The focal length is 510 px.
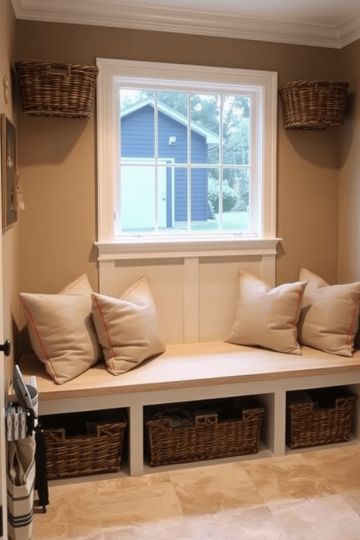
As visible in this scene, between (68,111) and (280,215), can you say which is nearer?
(68,111)

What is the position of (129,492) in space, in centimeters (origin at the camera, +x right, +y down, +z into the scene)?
(-25, 110, 264)

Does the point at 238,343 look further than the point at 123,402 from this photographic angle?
Yes

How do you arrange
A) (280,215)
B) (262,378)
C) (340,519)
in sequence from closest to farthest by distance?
(340,519) < (262,378) < (280,215)

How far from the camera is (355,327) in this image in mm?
3079

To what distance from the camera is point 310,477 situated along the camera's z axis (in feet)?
8.97

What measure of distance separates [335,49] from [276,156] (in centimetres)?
82

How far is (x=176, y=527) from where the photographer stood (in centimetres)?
235

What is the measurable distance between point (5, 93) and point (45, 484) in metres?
1.83

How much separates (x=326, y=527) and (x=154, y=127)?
92.7 inches

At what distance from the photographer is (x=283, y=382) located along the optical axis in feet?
9.41

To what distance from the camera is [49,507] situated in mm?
2520

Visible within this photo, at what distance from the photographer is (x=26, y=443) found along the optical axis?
84.8 inches

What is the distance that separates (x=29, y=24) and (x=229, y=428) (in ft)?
8.30

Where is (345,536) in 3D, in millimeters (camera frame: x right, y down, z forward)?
(713, 1141, 2254)

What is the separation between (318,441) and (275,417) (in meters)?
0.34

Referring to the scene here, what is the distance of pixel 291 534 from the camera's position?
2.28 meters

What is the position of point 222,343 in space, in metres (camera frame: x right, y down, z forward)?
(0.27, 0.47, 3.29)

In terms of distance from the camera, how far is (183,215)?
331 centimetres

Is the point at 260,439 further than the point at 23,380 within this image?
Yes

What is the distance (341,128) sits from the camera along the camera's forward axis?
10.9 feet

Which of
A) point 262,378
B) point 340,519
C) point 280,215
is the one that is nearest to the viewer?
point 340,519

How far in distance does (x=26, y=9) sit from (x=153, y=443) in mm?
2474
